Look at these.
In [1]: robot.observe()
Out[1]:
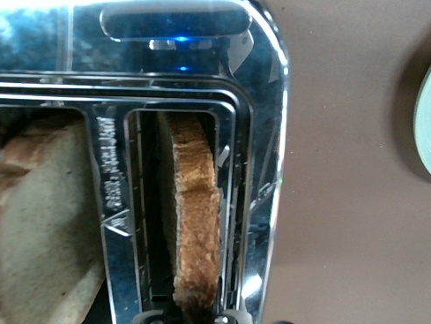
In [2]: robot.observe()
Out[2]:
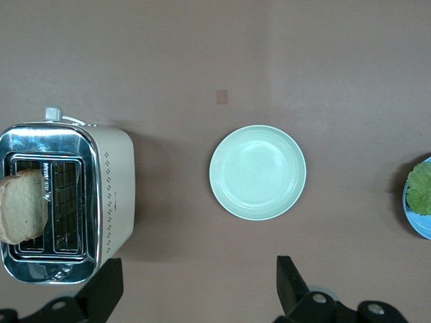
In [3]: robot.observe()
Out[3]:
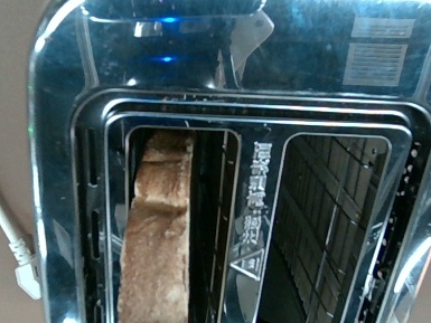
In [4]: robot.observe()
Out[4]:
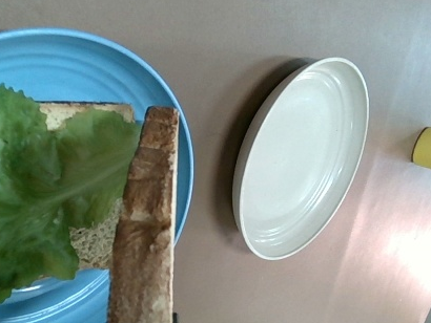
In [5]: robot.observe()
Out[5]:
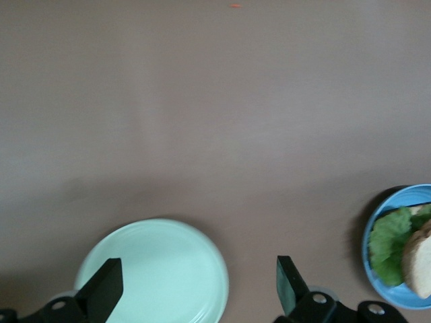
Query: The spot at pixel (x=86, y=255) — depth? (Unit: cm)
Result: ~36.6 cm
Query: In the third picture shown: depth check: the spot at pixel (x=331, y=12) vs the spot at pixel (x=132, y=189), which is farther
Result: the spot at pixel (x=132, y=189)
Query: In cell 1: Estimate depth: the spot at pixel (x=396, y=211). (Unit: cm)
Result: ~38.3 cm
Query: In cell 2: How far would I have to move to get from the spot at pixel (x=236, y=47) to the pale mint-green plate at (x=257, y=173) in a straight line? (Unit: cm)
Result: ~26.4 cm
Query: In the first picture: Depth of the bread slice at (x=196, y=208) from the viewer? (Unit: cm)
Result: ~13.0 cm
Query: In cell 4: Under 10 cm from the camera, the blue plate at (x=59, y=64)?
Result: no
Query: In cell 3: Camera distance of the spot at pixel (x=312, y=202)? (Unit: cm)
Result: ~20.4 cm
